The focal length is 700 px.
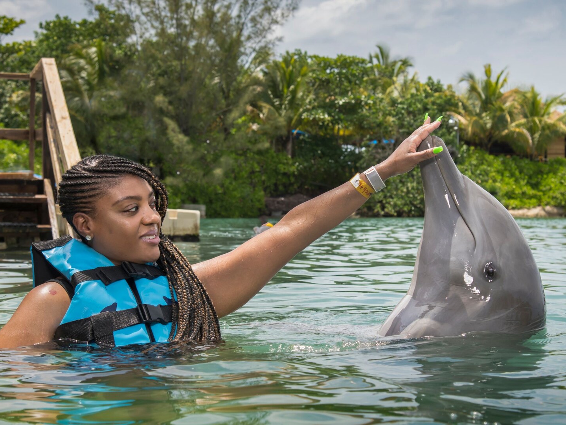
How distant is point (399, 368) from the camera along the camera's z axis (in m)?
2.59

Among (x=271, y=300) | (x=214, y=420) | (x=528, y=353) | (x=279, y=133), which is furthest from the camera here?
(x=279, y=133)

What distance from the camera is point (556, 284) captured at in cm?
585

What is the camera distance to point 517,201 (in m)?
28.2

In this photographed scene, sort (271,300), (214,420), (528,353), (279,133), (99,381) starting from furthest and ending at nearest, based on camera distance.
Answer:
(279,133)
(271,300)
(528,353)
(99,381)
(214,420)

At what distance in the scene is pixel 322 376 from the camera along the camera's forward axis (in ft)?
8.27

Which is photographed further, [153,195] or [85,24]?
[85,24]

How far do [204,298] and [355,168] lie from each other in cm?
2730

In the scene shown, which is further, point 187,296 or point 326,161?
point 326,161

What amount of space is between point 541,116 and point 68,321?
104ft

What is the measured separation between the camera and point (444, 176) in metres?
2.97

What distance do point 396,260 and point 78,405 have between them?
6.14m

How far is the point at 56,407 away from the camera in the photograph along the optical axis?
205 centimetres

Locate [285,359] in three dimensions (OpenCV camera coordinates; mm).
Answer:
(12, 596, 2825)

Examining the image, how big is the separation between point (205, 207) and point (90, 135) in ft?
16.9

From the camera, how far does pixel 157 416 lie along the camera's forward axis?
78.3 inches

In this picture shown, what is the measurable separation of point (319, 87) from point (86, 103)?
10.3 m

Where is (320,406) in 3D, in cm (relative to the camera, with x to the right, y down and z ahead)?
(11, 59, 213)

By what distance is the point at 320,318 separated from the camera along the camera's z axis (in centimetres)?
417

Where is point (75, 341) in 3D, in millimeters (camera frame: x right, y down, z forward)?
(-728, 452, 2463)

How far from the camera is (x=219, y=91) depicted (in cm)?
2646

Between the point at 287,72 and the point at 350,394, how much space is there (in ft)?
89.7

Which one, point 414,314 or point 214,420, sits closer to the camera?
point 214,420
